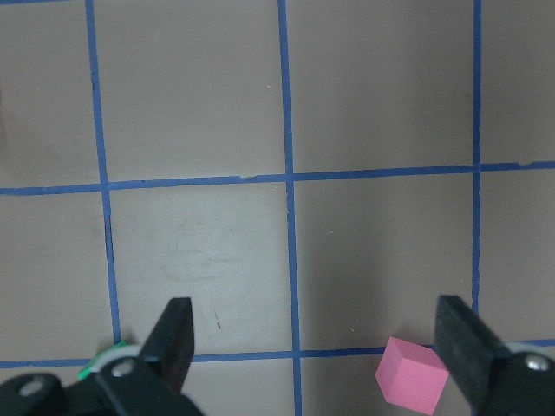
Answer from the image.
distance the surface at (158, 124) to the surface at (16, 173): 19.4 centimetres
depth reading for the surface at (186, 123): 51.1 centimetres
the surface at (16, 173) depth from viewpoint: 51.7 centimetres
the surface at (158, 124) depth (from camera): 51.1 centimetres
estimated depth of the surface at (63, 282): 53.2 centimetres
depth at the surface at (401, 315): 53.4 centimetres
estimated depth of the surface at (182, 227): 52.4 centimetres
